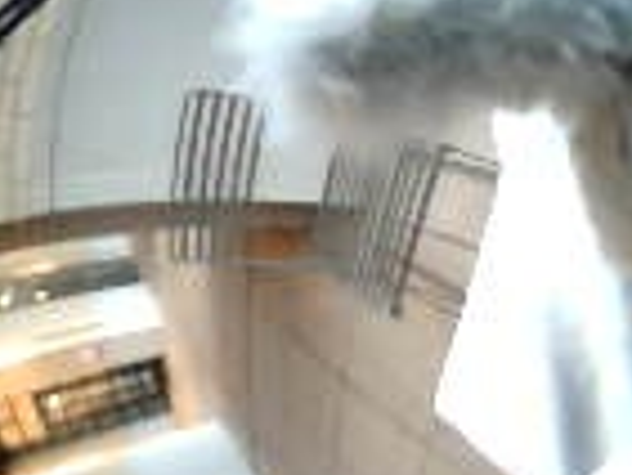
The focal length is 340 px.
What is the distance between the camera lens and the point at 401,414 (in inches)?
53.56

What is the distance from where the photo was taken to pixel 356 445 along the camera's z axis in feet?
5.404

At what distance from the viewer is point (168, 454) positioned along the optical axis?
3.469m

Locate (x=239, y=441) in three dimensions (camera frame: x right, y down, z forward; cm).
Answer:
(-100.1, 220.9, 347.9)

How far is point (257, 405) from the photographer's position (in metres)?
2.827

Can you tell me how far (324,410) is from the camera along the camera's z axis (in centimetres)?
190.7

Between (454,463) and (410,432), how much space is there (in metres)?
0.268

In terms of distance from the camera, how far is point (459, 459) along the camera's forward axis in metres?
1.072

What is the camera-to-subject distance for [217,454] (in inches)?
137.51

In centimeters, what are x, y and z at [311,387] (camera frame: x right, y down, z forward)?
(-6.3, 91.9, 201.8)

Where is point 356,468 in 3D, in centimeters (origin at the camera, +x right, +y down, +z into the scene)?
(16.6, 131.1, 165.9)

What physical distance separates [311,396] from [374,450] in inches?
23.95

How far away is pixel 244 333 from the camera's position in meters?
2.928

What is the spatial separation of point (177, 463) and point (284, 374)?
7.614 ft

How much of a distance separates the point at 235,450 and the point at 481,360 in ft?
13.836

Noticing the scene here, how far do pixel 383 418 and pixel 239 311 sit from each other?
1.808 meters

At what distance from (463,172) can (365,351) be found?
94.4 cm

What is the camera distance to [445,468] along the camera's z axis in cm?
112.4
